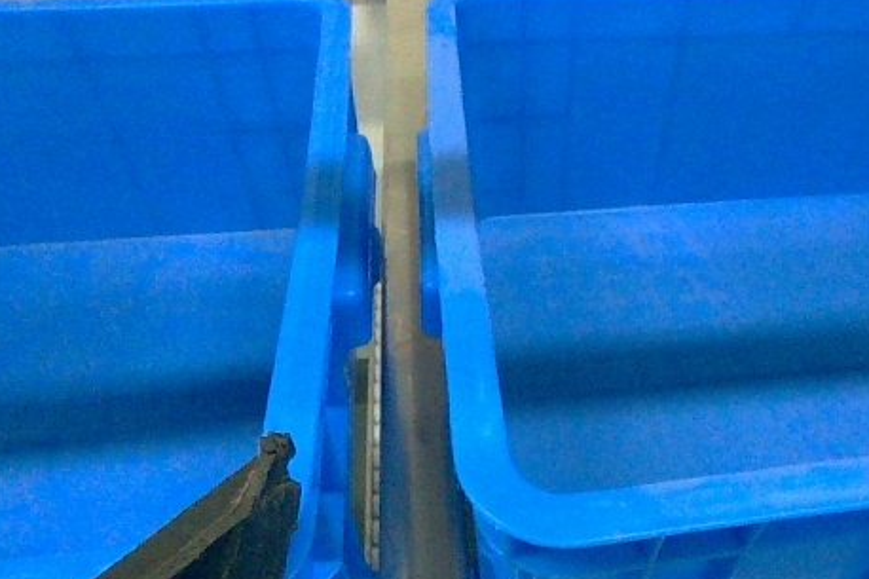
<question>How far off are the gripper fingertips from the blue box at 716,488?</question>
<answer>108 mm</answer>
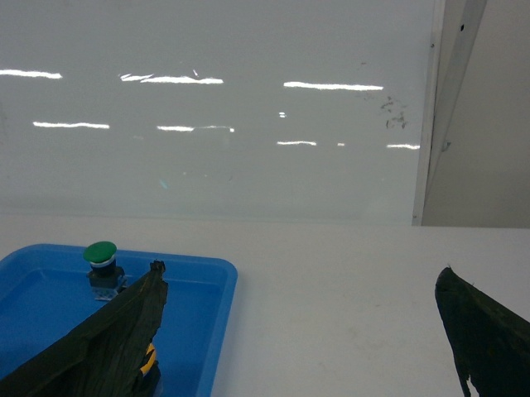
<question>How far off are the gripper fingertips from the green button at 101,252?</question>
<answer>368 mm</answer>
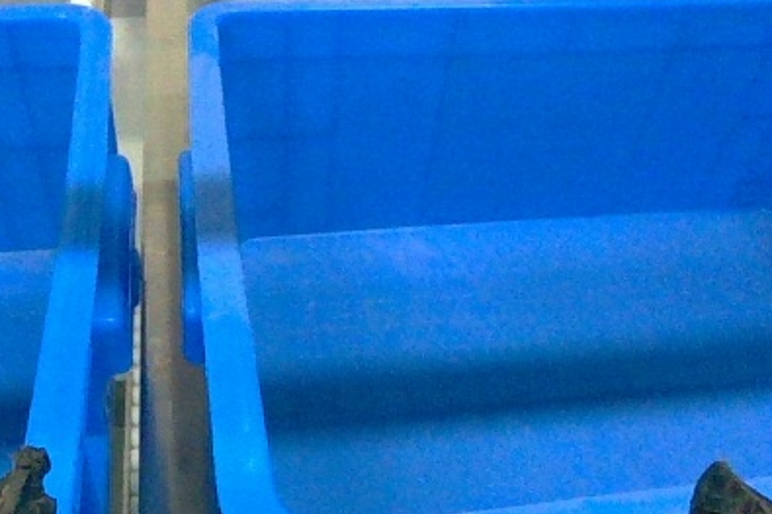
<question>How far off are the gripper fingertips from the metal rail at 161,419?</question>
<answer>316 mm</answer>
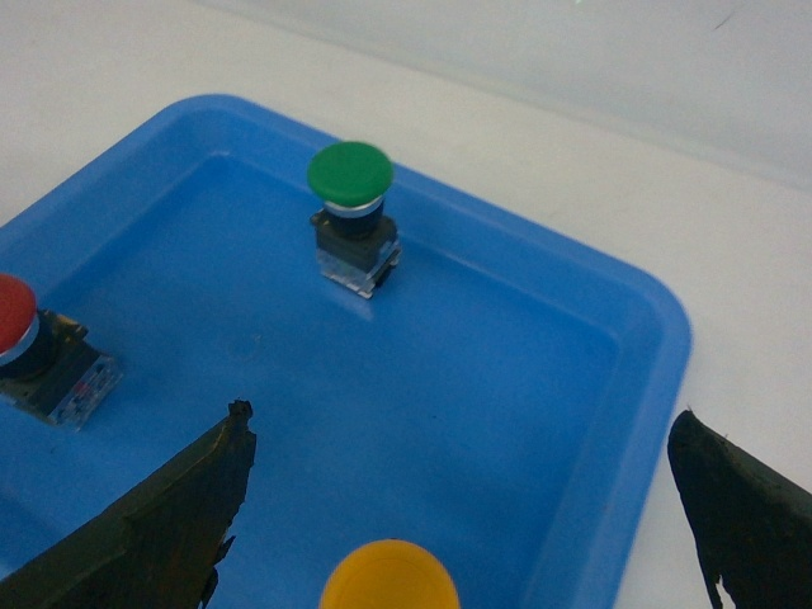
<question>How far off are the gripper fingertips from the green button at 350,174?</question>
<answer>147 mm</answer>
